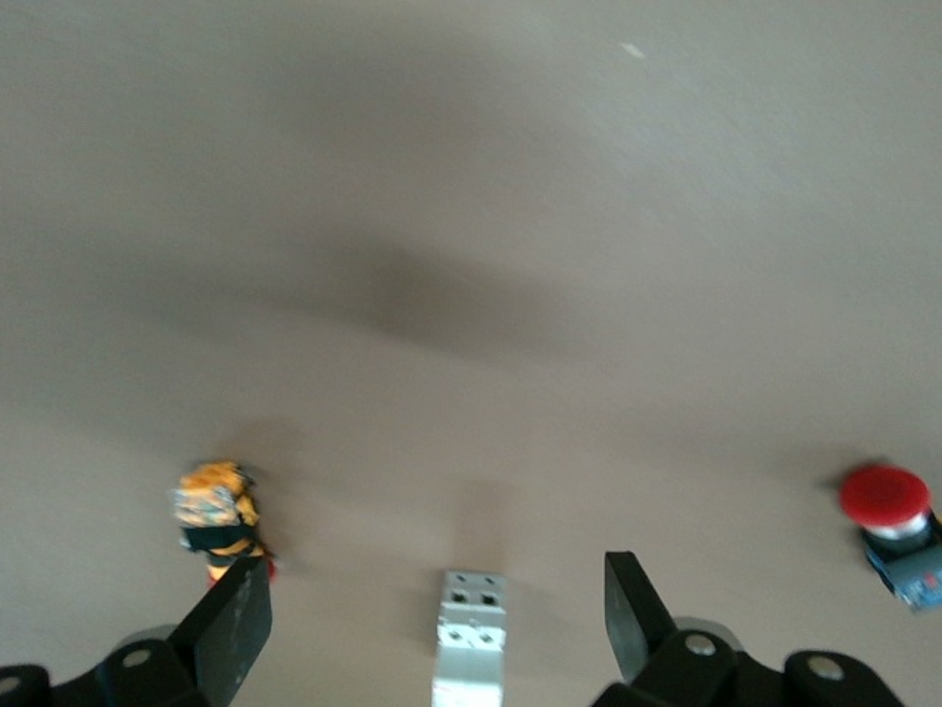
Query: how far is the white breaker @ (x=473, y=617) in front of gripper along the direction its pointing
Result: 0.143 m.
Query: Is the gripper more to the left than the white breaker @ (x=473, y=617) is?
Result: Yes
